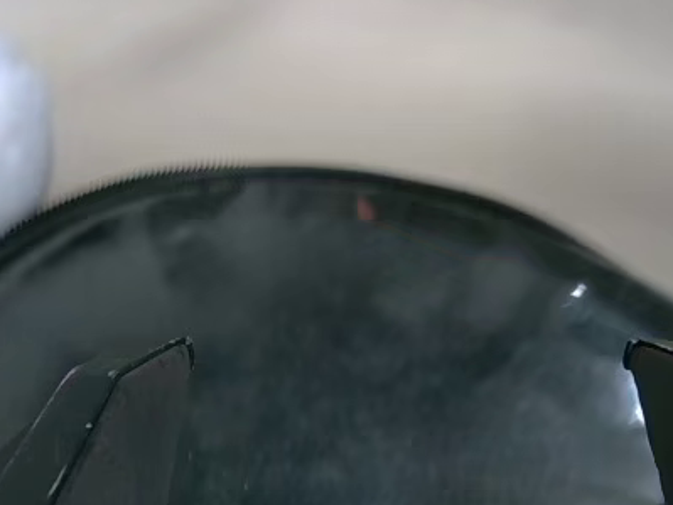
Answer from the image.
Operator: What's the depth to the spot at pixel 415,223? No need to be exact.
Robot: Looks like 17 cm.
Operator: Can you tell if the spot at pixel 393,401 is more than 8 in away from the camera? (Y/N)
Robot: N
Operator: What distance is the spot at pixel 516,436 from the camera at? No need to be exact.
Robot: Maybe 14 cm.
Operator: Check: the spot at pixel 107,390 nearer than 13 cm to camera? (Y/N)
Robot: Y
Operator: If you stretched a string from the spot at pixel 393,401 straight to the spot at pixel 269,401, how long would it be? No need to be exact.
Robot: approx 3 cm
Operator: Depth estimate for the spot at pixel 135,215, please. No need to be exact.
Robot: Approximately 17 cm.
